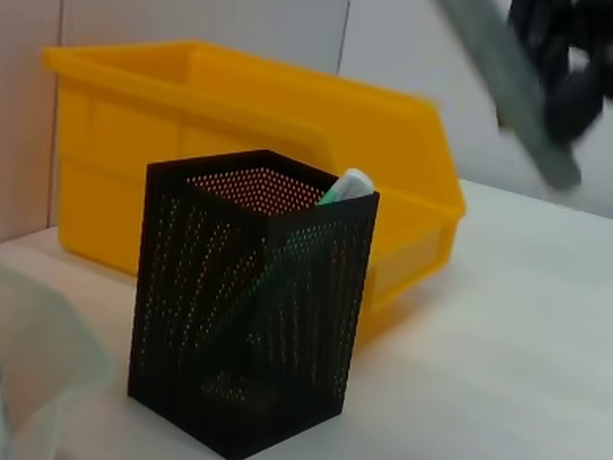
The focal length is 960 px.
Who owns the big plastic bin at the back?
I can't tell from the photo who owns it.
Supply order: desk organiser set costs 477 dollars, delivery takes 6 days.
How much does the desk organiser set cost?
477 dollars
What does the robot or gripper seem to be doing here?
It seems to be working around a mesh pen holder, perhaps to put in or take out a pen-like item.
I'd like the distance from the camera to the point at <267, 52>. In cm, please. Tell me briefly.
Depth: 82.4 centimetres.
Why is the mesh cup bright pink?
It isn't pink; it's black.
